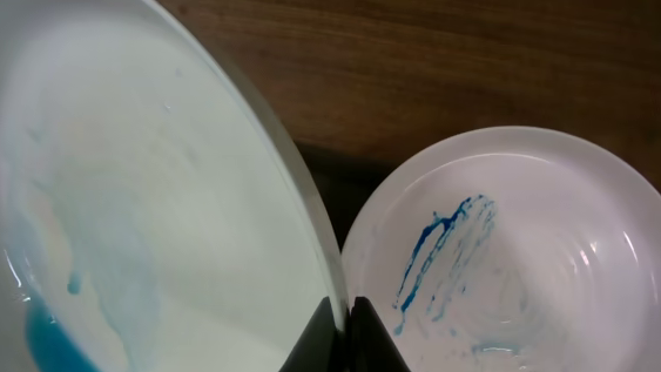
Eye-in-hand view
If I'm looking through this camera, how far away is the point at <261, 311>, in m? approx. 0.109m
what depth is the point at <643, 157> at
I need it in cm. approx. 22.8cm
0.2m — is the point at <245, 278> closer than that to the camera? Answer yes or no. yes
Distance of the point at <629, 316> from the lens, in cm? approx. 20.8cm
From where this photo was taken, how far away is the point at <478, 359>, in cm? approx. 22.0cm
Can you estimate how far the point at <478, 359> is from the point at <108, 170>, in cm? approx. 21.3cm
